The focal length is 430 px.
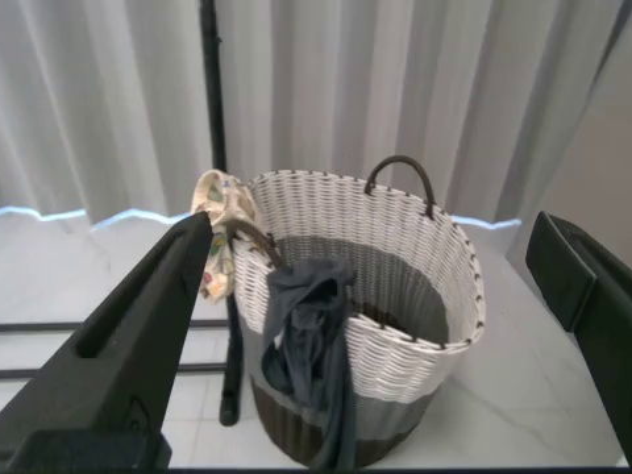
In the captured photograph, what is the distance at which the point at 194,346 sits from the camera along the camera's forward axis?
3.431 ft

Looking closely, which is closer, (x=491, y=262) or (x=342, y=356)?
(x=342, y=356)

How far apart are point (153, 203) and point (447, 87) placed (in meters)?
1.050

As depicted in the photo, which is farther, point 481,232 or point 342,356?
point 481,232

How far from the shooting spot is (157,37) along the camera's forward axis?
1.216m

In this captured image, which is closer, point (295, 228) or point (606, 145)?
point (295, 228)

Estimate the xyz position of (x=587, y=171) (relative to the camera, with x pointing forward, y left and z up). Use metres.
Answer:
(1.126, -0.752, 0.181)

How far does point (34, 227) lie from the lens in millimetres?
1433

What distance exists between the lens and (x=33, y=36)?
1.193m

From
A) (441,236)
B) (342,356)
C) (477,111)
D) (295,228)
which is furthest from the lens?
(477,111)

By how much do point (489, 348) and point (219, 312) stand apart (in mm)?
716

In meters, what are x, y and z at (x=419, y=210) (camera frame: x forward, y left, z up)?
(0.745, -0.184, 0.048)

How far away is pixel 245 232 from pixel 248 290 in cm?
11.5

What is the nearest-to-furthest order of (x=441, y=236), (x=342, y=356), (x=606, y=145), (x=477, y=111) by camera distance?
(x=342, y=356) → (x=441, y=236) → (x=606, y=145) → (x=477, y=111)

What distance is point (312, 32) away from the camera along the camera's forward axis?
3.979 feet

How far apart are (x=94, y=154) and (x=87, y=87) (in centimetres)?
20.9

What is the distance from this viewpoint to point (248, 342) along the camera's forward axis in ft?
2.380

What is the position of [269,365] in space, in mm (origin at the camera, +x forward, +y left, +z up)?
(566, 61, -170)

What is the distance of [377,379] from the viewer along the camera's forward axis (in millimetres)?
561

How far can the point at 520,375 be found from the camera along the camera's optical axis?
1.008 metres

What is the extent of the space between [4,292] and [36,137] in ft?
1.630

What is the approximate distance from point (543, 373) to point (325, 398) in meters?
0.727

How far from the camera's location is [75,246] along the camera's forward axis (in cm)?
135.9
